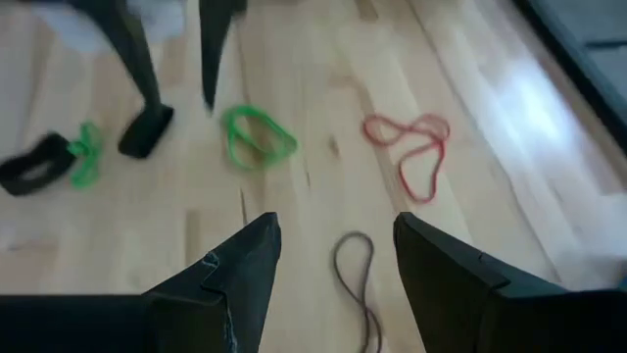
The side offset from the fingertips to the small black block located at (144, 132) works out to 145 millimetres to the left.
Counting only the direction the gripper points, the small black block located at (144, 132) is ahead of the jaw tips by 154 millimetres.
